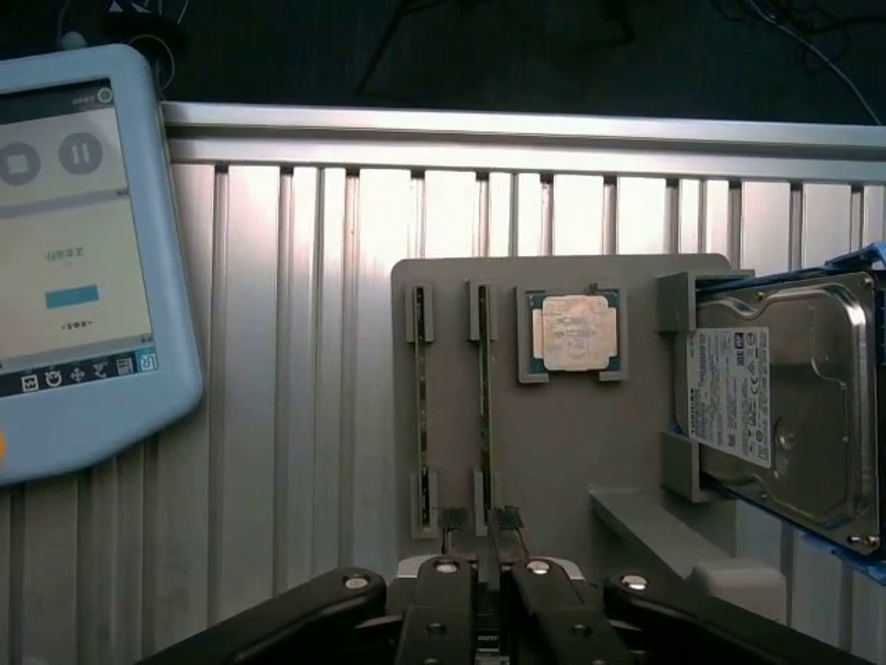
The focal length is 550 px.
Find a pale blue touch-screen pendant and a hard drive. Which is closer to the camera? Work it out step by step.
Pale blue touch-screen pendant: at (69, 265), depth ≈ 29.6 cm
Hard drive: at (770, 402), depth ≈ 23.4 cm
Depths: 23.4 < 29.6
Closer: hard drive
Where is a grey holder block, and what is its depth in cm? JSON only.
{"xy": [554, 459], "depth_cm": 32.8}
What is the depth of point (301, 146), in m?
0.332
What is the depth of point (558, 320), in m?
0.314
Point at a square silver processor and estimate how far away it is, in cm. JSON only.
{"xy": [579, 334], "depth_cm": 31.4}
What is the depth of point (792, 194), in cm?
34.5
